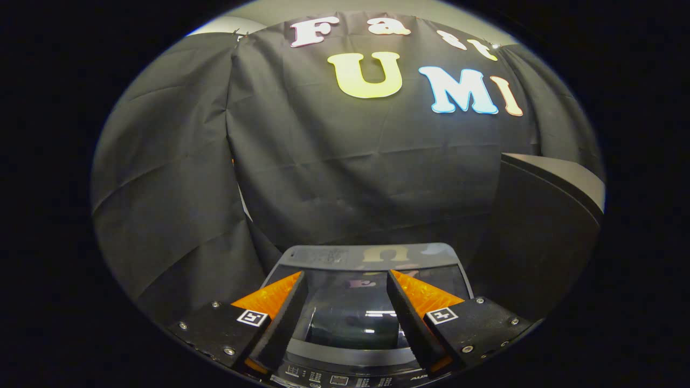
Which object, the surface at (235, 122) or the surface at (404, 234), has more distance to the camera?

the surface at (404, 234)

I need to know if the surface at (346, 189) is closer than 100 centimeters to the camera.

yes

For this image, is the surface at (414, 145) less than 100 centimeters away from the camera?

yes

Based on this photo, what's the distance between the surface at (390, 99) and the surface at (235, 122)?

approximately 62.7 centimeters

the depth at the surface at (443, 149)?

approximately 63.5 centimeters

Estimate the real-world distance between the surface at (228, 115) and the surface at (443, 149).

approximately 89.2 centimeters

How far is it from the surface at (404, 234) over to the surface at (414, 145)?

approximately 45.2 centimeters

